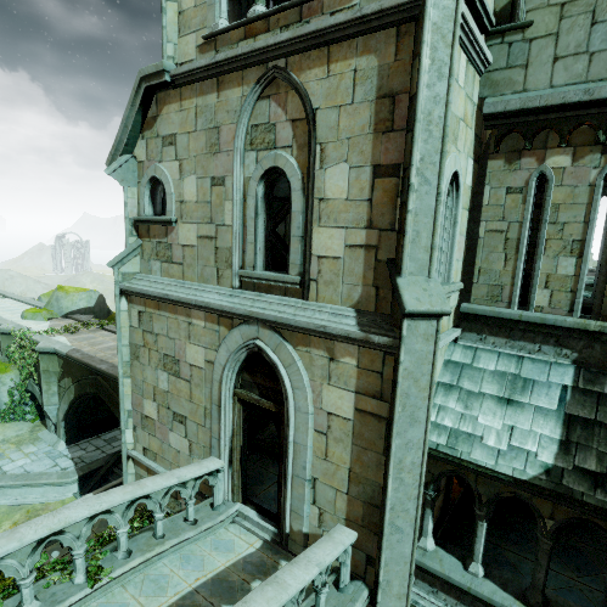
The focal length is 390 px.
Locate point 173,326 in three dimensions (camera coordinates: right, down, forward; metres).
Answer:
(-2.94, 0.53, 8.88)

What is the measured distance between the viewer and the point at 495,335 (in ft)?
24.0

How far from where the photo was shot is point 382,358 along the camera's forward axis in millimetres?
5829

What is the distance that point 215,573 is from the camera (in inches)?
265

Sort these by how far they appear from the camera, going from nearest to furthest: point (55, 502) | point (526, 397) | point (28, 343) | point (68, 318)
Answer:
point (526, 397), point (55, 502), point (28, 343), point (68, 318)

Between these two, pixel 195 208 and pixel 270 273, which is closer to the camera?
pixel 270 273

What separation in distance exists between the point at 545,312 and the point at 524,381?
50.8 inches

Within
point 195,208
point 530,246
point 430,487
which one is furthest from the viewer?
point 530,246

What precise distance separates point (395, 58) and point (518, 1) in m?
3.27

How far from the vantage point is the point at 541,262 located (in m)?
6.79

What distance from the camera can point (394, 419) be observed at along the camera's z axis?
18.3 feet

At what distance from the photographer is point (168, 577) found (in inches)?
256

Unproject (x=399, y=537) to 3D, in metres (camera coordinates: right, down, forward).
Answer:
(1.50, 3.64, 5.97)

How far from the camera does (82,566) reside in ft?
19.3

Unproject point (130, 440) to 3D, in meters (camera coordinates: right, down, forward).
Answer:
(-4.65, 3.72, 10.54)

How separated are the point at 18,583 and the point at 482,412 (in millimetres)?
7317

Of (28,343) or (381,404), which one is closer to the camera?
(381,404)

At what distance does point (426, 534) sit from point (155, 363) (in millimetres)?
7010

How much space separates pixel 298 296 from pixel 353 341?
1491mm

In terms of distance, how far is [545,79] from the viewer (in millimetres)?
6309

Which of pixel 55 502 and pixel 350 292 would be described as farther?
pixel 55 502

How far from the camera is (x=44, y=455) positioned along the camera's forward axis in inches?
729

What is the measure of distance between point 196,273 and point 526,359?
674 centimetres
